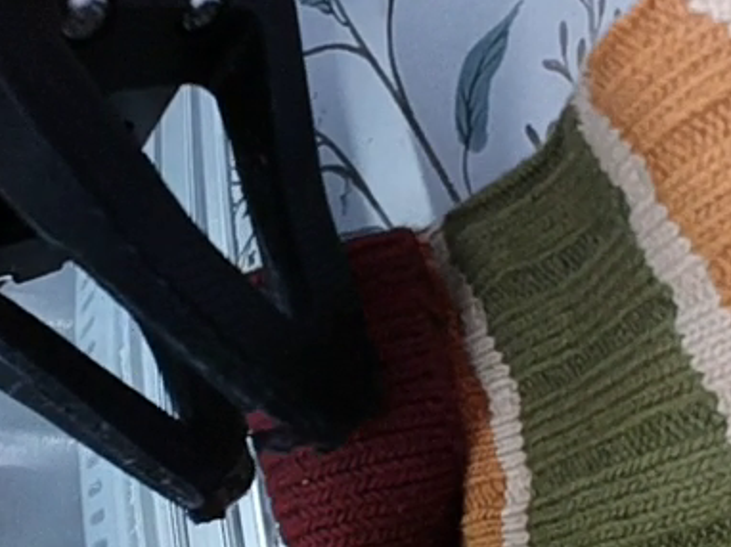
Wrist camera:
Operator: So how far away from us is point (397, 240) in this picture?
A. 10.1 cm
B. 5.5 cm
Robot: A. 10.1 cm
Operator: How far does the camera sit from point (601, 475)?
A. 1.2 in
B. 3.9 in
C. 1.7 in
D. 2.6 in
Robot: D. 2.6 in
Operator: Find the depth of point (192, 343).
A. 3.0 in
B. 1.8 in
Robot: A. 3.0 in
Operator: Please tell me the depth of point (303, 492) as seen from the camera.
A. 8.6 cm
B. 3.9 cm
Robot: A. 8.6 cm
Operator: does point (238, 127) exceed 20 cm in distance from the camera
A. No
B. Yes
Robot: A. No
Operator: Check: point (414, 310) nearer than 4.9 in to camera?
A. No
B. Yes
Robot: B. Yes
